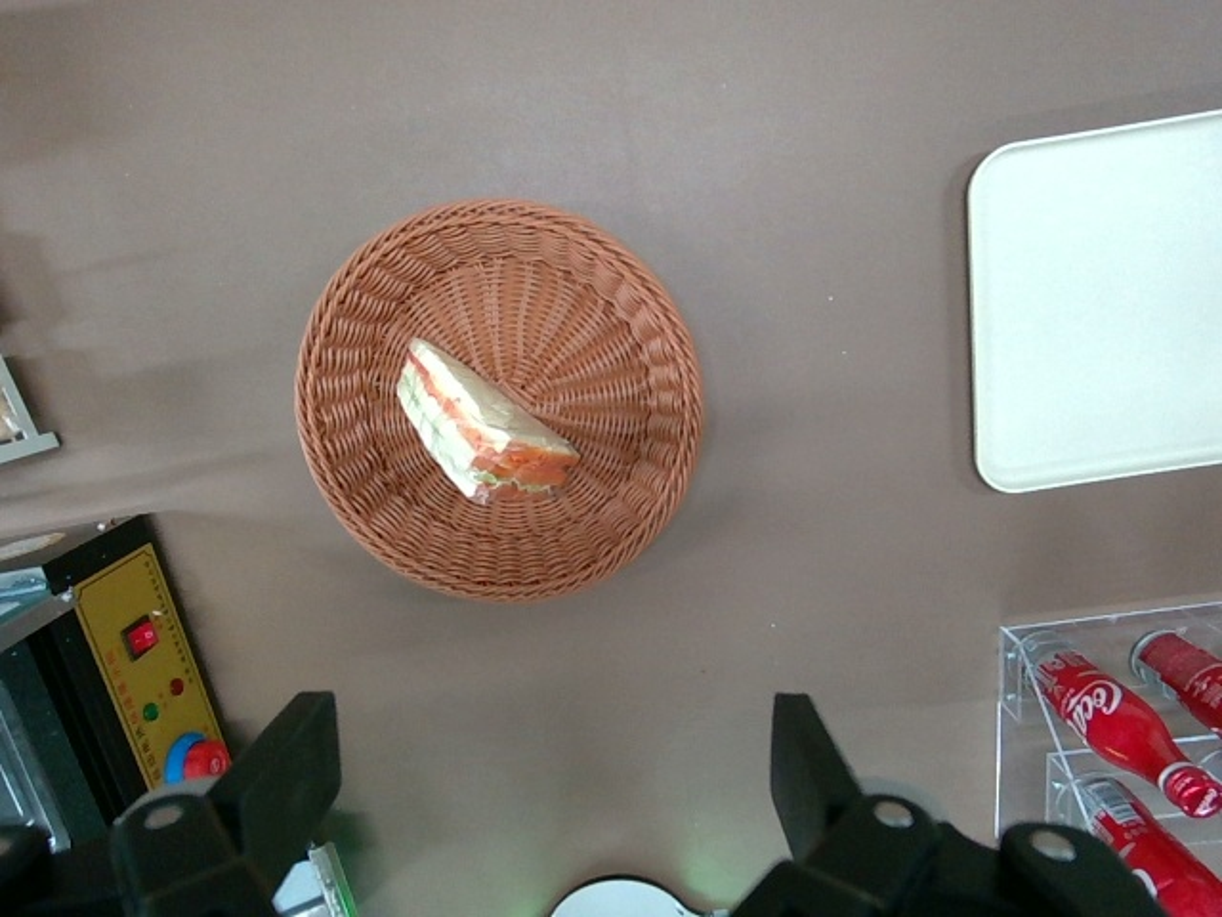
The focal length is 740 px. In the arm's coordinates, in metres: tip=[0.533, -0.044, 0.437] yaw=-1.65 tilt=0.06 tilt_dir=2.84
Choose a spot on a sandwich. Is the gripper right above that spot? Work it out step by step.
Sandwich: at (480, 423)
Where the gripper would land: (604, 412)
Offset right in the image ≈ -0.078 m
Offset up in the image ≈ 0.010 m
Image right, in the arm's axes = (cos(yaw), sin(yaw)) = (cos(-1.65), sin(-1.65)) = (-0.079, -0.997)
Image up, in the arm's axes = (-sin(yaw), cos(yaw)) = (0.997, -0.079)
Move = offset right × image right + offset up × image up = -0.078 × (-0.079, -0.997) + 0.010 × (0.997, -0.079) = (0.016, 0.077) m
Target = tip + move = (0.533, -0.044) + (0.016, 0.077) = (0.549, 0.033) m
Distance to move = √(0.016² + 0.077²) = 0.079 m
Lined up (within 0.02 m)? 0.079 ≥ 0.02, so no
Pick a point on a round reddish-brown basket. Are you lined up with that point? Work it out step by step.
Round reddish-brown basket: at (602, 308)
Where the gripper would land: (604, 412)
Offset right in the image ≈ -0.001 m
Offset up in the image ≈ 0.079 m
Image right, in the arm's axes = (cos(yaw), sin(yaw)) = (cos(-1.65), sin(-1.65)) = (-0.079, -0.997)
Image up, in the arm's axes = (-sin(yaw), cos(yaw)) = (0.997, -0.079)
Move = offset right × image right + offset up × image up = -0.001 × (-0.079, -0.997) + 0.079 × (0.997, -0.079) = (0.079, -0.005) m
Target = tip + move = (0.533, -0.044) + (0.079, -0.005) = (0.612, -0.049) m
Distance to move = √(0.079² + (-0.005)²) = 0.079 m
Lined up (within 0.02 m)? 0.079 ≥ 0.02, so no
